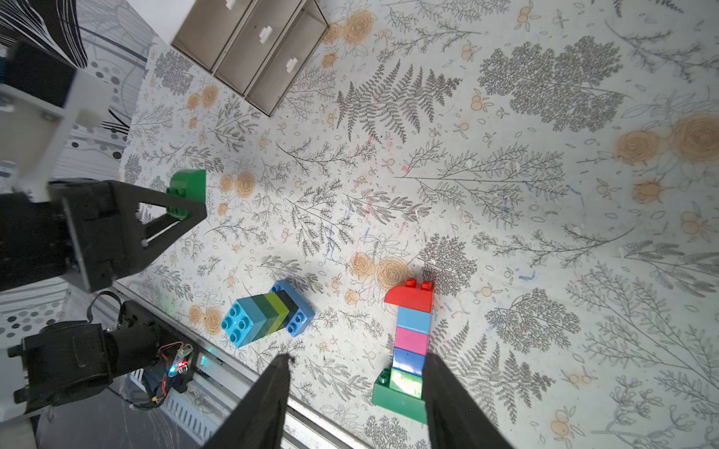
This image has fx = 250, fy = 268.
### the depth at the blue brick at (413, 320)?
(A) 42.3 centimeters
(B) 71.3 centimeters
(C) 25.1 centimeters
(D) 14.9 centimeters
C

### the depth at the green brick at (390, 399)?
(A) 25.2 centimeters
(B) 15.5 centimeters
A

### how much do we shift the wrist sideways to center the fingers on the blue brick at (413, 320)
(A) 5.5 centimeters to the right
(B) 5.5 centimeters to the left
A

### Please give the horizontal and the vertical move that line up the jaws with the green brick at (390, 399).
(A) 3.4 centimeters to the right and 17.1 centimeters down
(B) 3.4 centimeters to the right and 17.1 centimeters up
(C) 3.4 centimeters to the left and 17.1 centimeters up
(D) 3.4 centimeters to the left and 17.1 centimeters down
A

